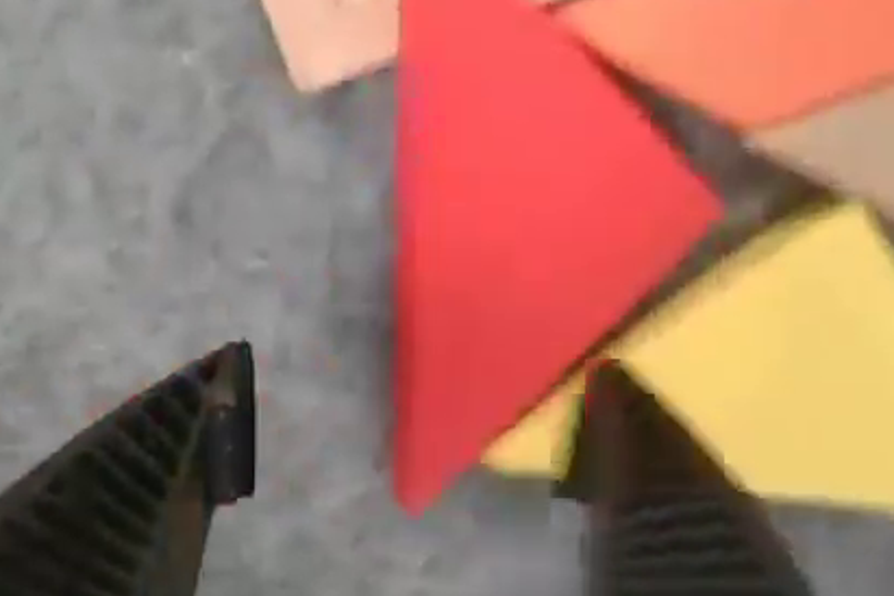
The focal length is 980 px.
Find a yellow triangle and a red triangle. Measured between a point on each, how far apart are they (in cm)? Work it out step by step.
Yellow triangle: at (801, 359), depth ≈ 14.8 cm
Red triangle: at (551, 207), depth ≈ 13.7 cm
Difference in the image plane ≈ 4.6 cm
Depth difference = 14.8 − 13.7 = 1.1 cm
Total distance = √(difference in the image plane² + depth difference²) = √(4.6² + 1.1²) = 4.7 cm
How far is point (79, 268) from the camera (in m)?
0.146
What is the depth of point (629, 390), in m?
0.118
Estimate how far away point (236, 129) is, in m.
0.140
